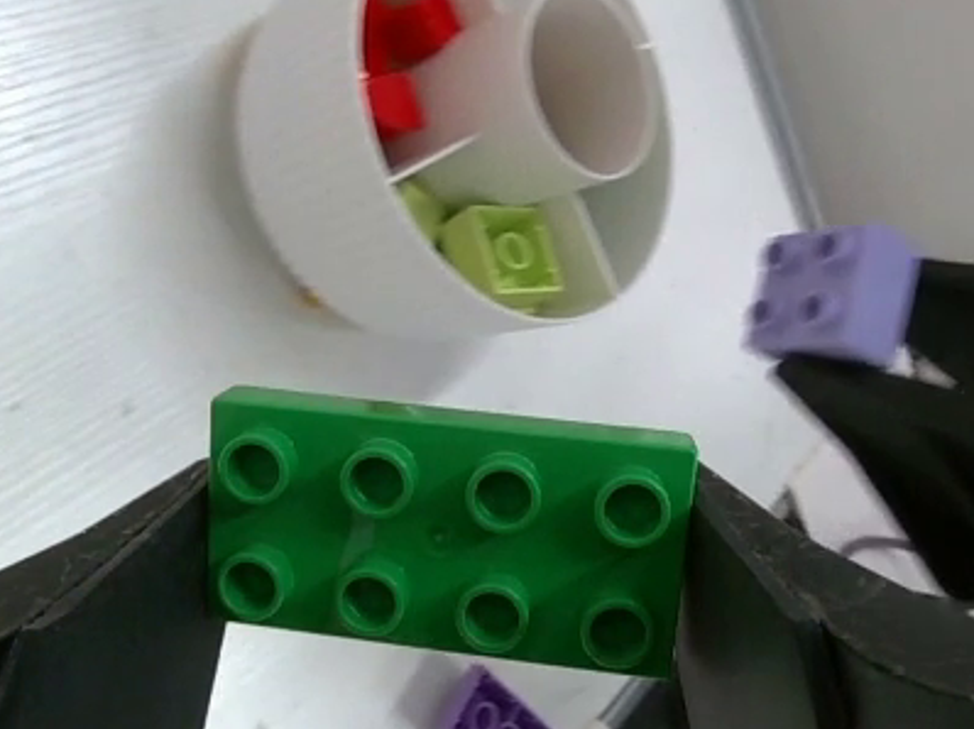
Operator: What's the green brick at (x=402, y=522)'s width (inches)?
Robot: 1.2
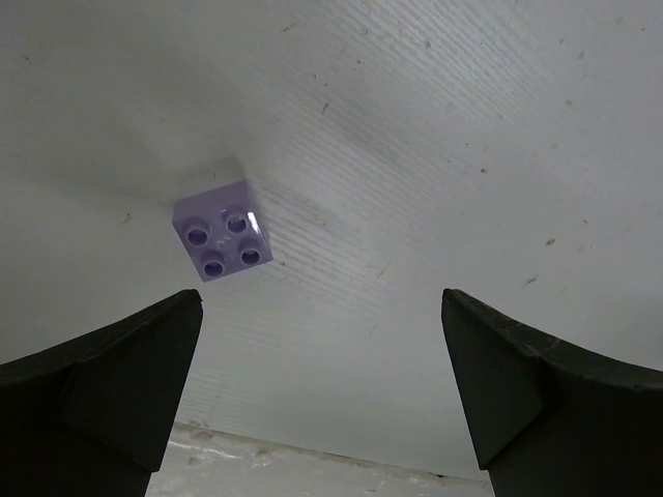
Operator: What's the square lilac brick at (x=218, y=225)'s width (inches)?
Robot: 1.2
